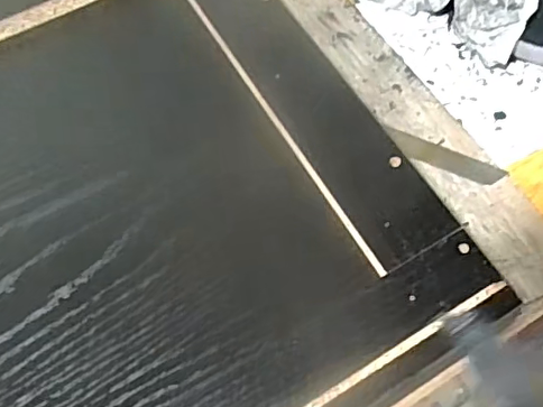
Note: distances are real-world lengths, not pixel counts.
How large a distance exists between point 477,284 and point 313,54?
7.03 inches

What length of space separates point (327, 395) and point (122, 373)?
0.106 m

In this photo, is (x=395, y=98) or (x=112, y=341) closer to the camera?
(x=112, y=341)

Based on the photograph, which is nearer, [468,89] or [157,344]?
[157,344]

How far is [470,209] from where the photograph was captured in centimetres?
40.5

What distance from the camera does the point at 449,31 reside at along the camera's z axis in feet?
1.609

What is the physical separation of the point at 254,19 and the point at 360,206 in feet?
0.519

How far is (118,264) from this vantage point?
0.370 m

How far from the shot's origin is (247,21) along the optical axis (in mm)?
425

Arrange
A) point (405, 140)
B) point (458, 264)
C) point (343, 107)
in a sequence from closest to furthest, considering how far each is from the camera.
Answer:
point (458, 264) → point (343, 107) → point (405, 140)

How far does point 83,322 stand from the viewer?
14.02 inches

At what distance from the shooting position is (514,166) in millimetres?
425

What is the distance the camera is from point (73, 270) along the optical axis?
0.371 meters

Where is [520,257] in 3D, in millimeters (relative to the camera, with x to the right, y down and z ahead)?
(155, 34, 383)

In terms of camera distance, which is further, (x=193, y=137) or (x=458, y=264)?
(x=193, y=137)

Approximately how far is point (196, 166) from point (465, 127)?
0.645 feet

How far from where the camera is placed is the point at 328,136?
0.375 m

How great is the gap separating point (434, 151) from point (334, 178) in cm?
10.4

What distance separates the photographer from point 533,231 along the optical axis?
390mm

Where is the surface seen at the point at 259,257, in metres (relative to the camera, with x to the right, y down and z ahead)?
(-0.006, 0.029, 0.356)

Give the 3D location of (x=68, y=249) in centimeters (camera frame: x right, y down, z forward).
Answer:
(-11.3, 2.5, 37.9)

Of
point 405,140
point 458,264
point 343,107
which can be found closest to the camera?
point 458,264

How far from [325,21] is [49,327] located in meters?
0.301
